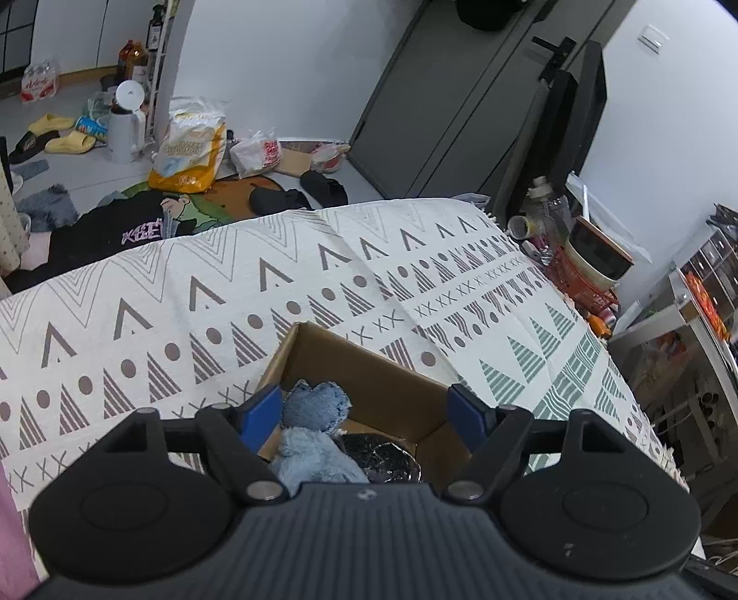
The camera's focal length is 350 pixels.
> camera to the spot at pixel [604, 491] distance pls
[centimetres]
4.9 centimetres
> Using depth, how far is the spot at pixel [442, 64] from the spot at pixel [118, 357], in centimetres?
144.2 centimetres
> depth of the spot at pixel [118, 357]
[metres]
0.245 metres
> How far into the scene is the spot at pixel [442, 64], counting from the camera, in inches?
43.7 inches
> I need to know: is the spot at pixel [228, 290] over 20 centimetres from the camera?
yes
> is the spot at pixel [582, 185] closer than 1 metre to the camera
yes
